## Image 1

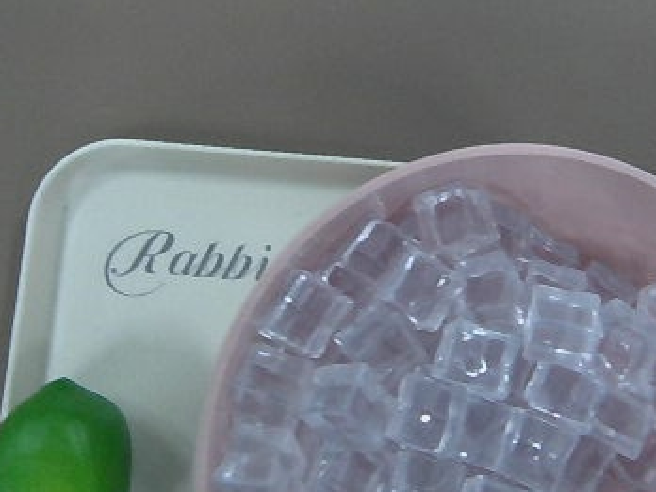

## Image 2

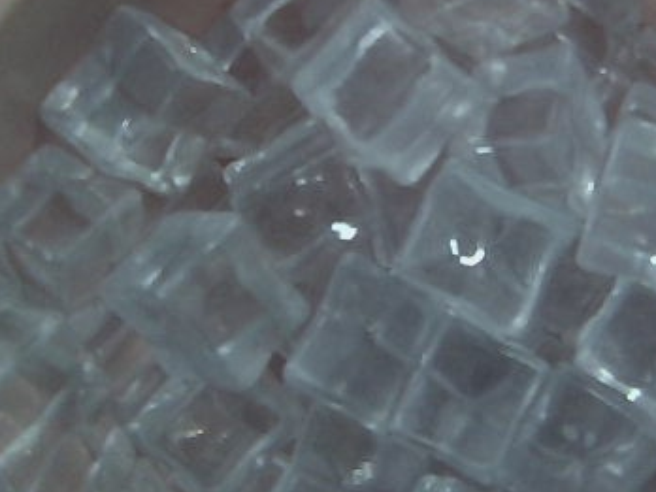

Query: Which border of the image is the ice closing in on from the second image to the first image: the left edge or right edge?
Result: right edge
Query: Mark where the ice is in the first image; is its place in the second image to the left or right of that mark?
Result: left
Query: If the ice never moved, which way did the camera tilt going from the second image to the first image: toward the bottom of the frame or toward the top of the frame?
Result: toward the top of the frame
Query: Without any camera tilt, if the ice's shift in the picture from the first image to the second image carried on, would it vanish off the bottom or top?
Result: top
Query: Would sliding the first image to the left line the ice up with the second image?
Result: yes
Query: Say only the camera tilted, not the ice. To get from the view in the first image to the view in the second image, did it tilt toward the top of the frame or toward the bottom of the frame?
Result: toward the bottom of the frame
